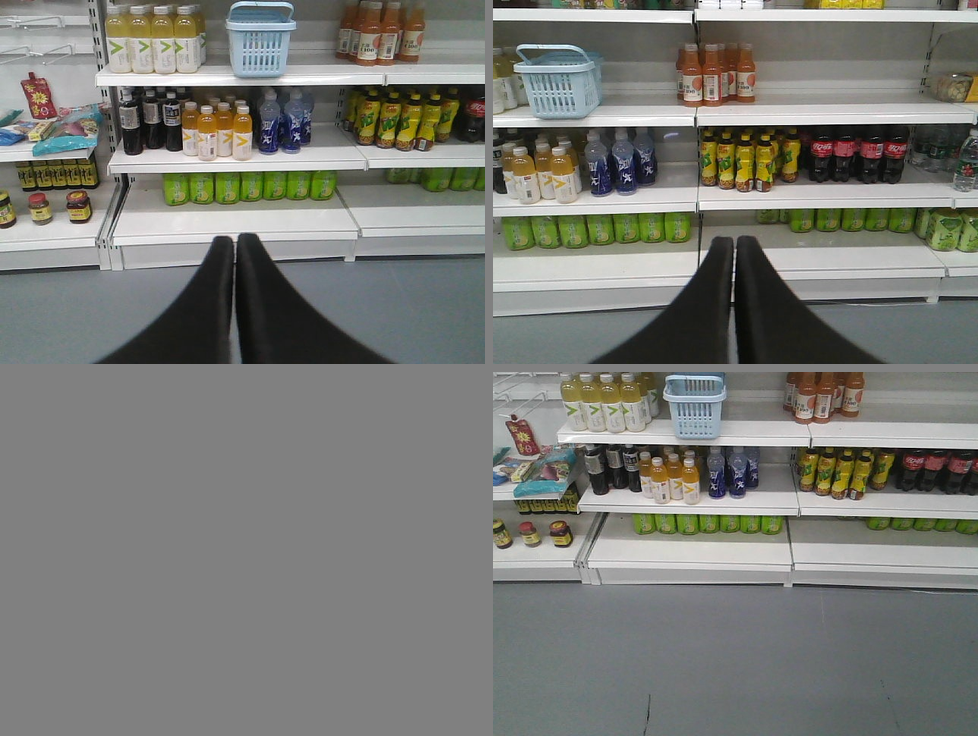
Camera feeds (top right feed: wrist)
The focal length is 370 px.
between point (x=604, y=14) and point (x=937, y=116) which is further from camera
point (x=937, y=116)
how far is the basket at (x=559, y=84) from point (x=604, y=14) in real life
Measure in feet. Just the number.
0.8
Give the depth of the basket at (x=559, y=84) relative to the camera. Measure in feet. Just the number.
3.5
